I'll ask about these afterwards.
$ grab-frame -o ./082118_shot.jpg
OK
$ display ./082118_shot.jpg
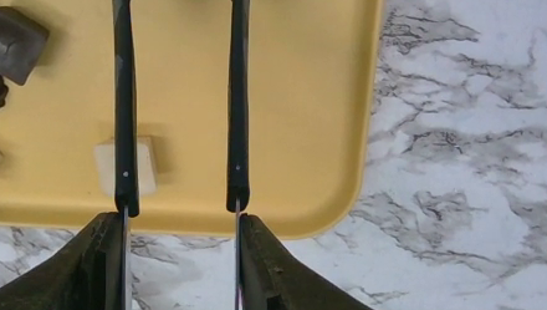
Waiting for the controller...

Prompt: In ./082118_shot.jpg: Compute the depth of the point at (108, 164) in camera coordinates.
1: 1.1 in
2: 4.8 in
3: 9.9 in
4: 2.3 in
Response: 3

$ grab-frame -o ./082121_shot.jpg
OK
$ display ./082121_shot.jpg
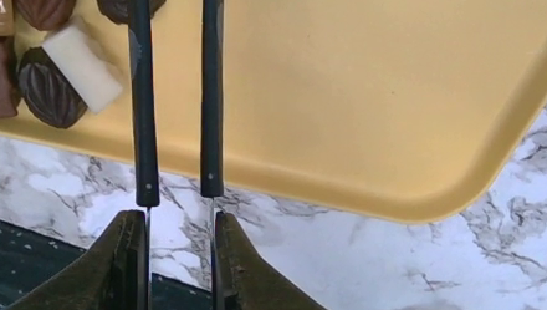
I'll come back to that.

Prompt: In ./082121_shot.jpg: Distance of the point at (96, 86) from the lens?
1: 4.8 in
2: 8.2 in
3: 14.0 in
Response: 2

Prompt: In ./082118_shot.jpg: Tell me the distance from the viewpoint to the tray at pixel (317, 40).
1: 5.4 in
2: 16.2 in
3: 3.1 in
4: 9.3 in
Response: 4

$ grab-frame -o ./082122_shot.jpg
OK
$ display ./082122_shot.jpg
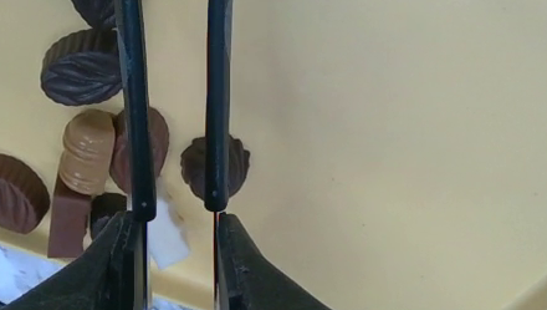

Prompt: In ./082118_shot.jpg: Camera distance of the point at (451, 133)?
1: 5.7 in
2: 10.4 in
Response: 2

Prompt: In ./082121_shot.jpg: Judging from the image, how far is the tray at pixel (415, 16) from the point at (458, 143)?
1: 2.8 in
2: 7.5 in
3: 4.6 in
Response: 1

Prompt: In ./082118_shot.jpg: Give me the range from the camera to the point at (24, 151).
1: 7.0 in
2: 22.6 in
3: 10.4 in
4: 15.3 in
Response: 3

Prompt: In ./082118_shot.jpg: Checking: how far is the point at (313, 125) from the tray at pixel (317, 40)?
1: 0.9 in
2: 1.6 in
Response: 2

